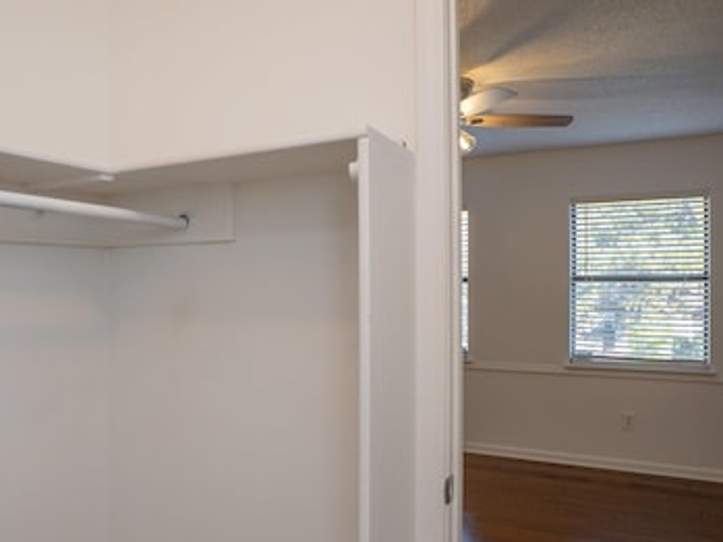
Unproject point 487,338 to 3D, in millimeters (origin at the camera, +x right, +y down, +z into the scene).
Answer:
(1061, 608, 5704)

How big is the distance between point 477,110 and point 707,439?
3.44 metres

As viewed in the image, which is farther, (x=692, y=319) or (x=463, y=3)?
(x=692, y=319)

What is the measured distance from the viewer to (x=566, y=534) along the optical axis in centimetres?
385

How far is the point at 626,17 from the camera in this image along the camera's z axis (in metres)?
2.86

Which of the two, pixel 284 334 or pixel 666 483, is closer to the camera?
pixel 284 334

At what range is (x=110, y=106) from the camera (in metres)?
1.73

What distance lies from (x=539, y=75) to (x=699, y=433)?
317 centimetres

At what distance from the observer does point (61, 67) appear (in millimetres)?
1587

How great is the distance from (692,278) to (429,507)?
4501mm

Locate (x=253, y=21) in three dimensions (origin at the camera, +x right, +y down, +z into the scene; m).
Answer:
(-0.28, -0.61, 1.57)

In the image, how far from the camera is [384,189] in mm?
1218

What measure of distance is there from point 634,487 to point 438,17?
4.44 m

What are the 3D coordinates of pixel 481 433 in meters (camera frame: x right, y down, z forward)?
(1.03, 1.46, 5.69)

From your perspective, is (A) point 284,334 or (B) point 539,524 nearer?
(A) point 284,334

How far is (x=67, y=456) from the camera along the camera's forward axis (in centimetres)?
156

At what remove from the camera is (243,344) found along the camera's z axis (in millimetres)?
1563

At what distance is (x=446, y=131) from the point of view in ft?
4.60

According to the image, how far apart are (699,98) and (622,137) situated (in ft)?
3.28

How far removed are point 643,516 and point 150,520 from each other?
3.63 metres

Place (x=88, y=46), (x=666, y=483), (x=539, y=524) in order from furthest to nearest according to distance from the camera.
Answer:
(x=666, y=483), (x=539, y=524), (x=88, y=46)

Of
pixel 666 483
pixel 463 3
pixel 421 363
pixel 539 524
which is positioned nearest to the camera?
pixel 421 363

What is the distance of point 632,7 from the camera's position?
2.77 meters
